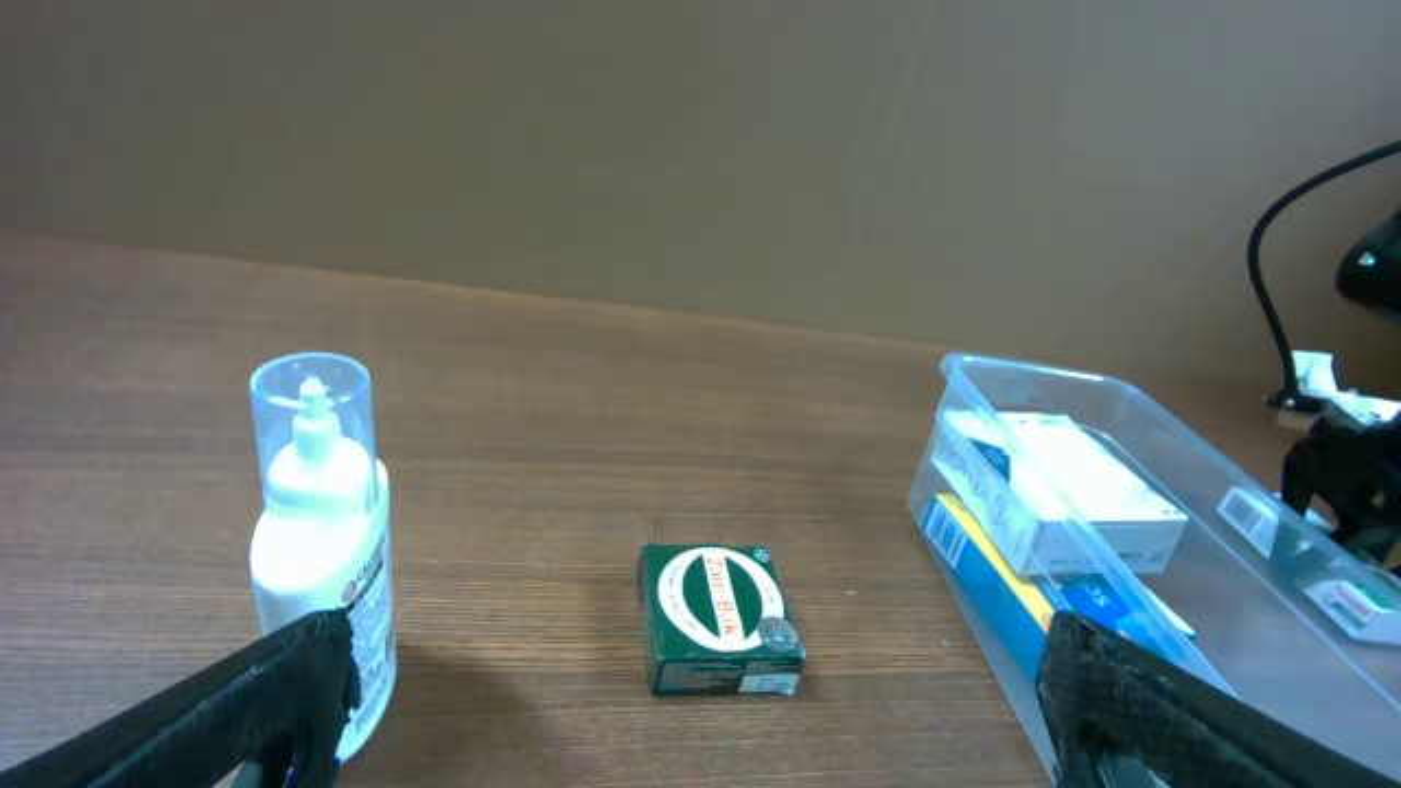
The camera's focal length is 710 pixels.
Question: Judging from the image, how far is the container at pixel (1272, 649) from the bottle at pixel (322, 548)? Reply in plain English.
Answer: The distance separating the container at pixel (1272, 649) and the bottle at pixel (322, 548) is roughly 39.9 cm.

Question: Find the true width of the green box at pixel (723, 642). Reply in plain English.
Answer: Edge to edge, the green box at pixel (723, 642) spans 6.3 cm.

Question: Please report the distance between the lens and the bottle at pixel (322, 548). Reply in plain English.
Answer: The bottle at pixel (322, 548) appears at a camera distance of 19.5 cm.

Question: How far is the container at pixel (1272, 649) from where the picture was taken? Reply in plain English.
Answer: The photo places the container at pixel (1272, 649) at a depth of 32.7 cm.

